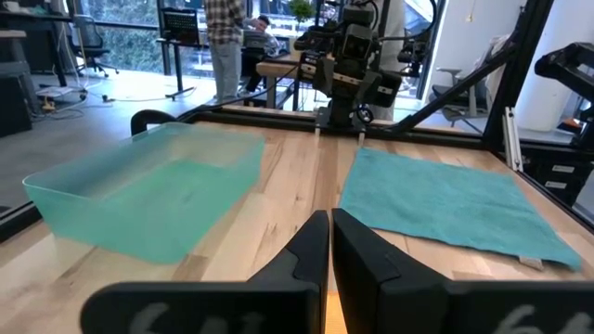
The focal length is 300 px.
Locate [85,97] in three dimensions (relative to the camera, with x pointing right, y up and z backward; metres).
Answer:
(-2.723, 0.922, -3.789)

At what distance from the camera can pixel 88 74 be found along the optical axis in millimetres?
4491

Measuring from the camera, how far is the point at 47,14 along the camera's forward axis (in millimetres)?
3329

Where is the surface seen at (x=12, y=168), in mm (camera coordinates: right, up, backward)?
(-2062, 13, -2136)

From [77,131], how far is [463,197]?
338.6 cm

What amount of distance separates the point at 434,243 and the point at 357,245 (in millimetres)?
359

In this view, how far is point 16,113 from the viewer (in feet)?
8.882

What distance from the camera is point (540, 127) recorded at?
12.156 feet

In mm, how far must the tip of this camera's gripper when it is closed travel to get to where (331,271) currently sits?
218

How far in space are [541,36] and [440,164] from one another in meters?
0.361

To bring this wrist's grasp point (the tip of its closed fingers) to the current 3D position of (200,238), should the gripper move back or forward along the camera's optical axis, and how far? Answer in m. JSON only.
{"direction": "forward", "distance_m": 0.250}

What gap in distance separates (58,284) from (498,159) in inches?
31.89

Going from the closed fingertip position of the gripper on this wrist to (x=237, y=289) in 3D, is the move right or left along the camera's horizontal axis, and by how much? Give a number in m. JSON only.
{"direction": "left", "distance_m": 0.017}

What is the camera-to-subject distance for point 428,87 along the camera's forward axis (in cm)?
434.0

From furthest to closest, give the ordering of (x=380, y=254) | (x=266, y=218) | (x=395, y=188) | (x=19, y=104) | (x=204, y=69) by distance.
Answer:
(x=204, y=69), (x=19, y=104), (x=395, y=188), (x=266, y=218), (x=380, y=254)

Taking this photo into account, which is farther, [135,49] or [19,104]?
[135,49]

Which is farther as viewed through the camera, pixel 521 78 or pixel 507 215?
pixel 521 78

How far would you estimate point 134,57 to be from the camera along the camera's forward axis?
4.418m

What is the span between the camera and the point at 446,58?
13.779 feet

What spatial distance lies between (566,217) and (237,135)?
546 mm

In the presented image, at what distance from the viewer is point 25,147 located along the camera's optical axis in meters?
2.443

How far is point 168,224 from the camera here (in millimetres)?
292

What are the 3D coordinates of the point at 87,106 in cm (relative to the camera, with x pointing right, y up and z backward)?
(-253.5, 76.6, -355.9)

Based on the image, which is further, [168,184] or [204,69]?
[204,69]

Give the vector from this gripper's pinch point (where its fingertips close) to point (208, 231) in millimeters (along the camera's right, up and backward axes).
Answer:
(-124, -58, -266)

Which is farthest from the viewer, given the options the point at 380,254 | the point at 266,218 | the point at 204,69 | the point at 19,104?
the point at 204,69

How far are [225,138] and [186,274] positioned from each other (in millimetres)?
267
